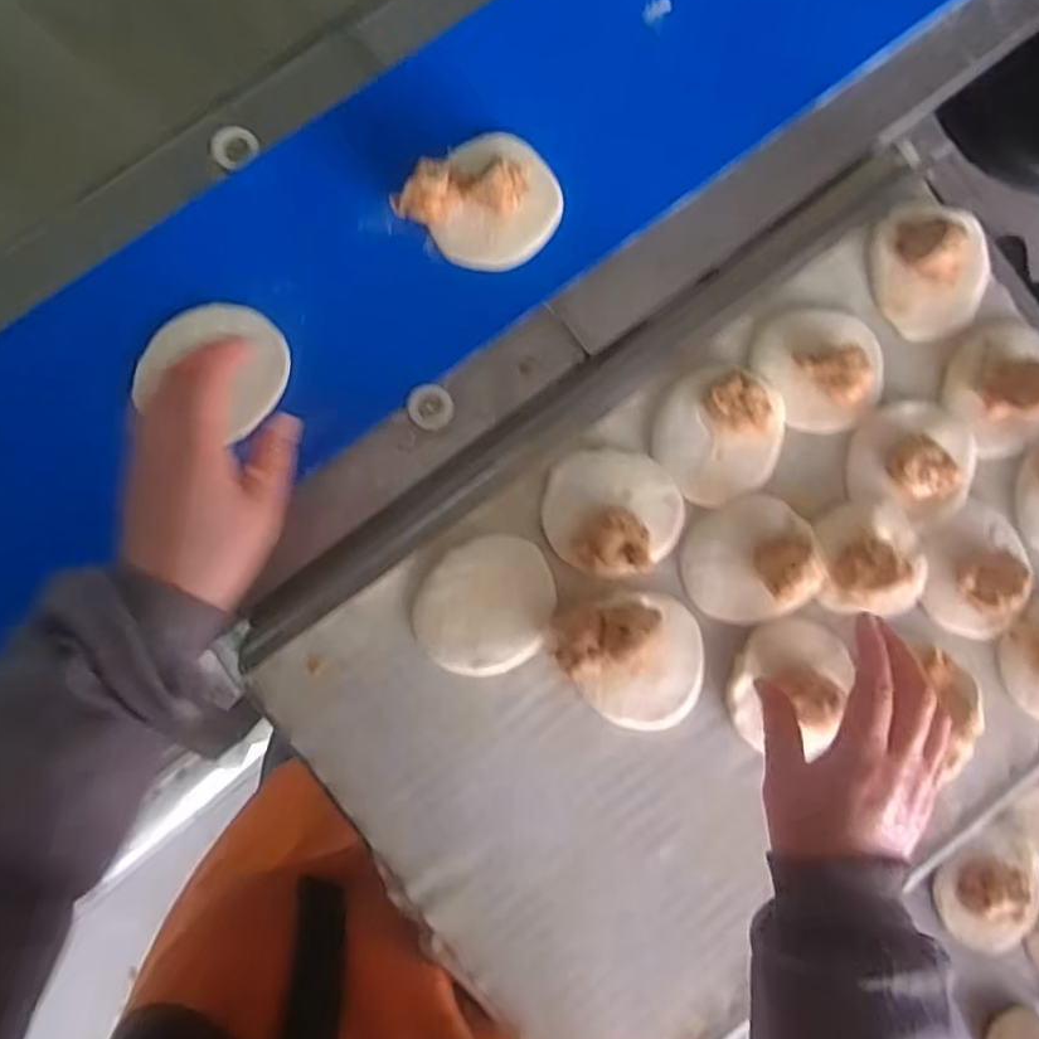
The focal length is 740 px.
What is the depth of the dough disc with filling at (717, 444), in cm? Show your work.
Opposite edges: (716, 364), (715, 507)
Physical span ≈ 9.8 cm
Span in pixels = √((716 − 715)² + (507 − 364)²) = 143 px
Distance from the camera = focal length × physical span ÷ span in pixels = 740 × 9.8 ÷ 143 = 50.7 cm
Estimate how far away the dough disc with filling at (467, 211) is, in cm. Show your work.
Opposite edges: (423, 158), (530, 260)
Physical span ≈ 10.2 cm
Span in pixels = √((530 − 423)² + (260 − 158)²) = 148 px
Distance from the camera = focal length × physical span ÷ span in pixels = 740 × 10.2 ÷ 148 = 51.0 cm
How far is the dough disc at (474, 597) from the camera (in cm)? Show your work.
Opposite edges: (410, 606), (556, 606)
Physical span ≈ 9.7 cm
Span in pixels = 556 − 410 = 146 px
Distance from the camera = focal length × physical span ÷ span in pixels = 740 × 9.7 ÷ 146 = 49.2 cm
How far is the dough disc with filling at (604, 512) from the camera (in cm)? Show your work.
Opposite edges: (539, 512), (685, 512)
Physical span ≈ 9.7 cm
Span in pixels = 685 − 539 = 146 px
Distance from the camera = focal length × physical span ÷ span in pixels = 740 × 9.7 ÷ 146 = 49.2 cm
